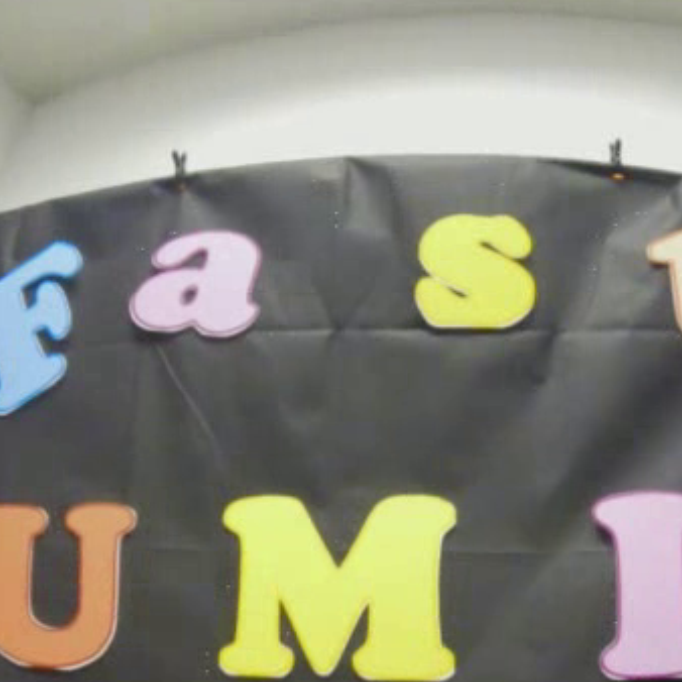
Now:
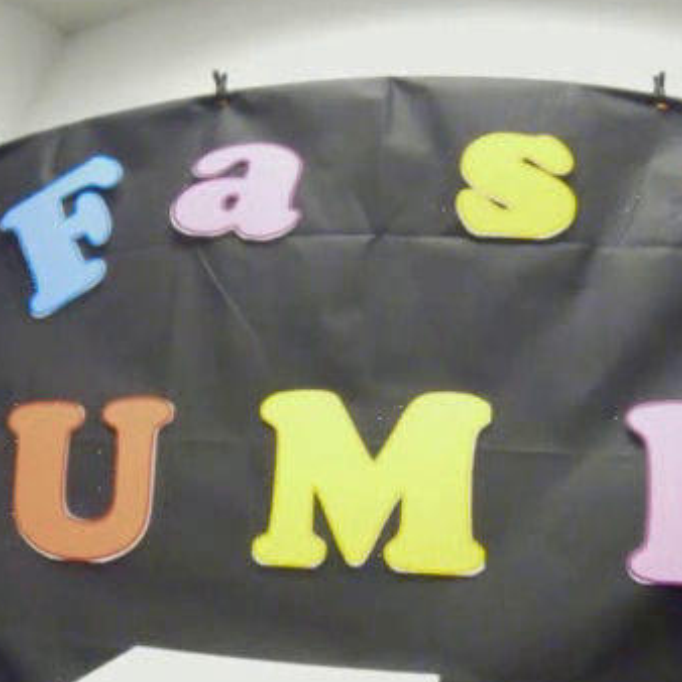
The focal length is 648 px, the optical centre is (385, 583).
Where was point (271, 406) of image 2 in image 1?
[234, 513]
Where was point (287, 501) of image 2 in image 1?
[253, 610]
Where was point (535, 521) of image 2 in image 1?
[504, 623]
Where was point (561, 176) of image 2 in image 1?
[520, 259]
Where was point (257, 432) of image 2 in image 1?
[221, 540]
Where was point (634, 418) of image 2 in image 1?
[601, 512]
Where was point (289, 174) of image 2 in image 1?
[247, 265]
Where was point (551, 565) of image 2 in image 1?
[522, 667]
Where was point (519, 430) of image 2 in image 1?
[485, 531]
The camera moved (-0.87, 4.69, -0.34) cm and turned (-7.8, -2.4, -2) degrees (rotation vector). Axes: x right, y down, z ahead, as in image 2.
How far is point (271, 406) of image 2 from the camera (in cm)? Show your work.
In image 1: (234, 513)
Lens distortion: too large to triangulate
Depth by eye ≈ 98.9 cm
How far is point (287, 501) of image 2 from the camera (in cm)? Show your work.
In image 1: (253, 610)
Lens distortion: too large to triangulate
Depth by eye ≈ 100.5 cm
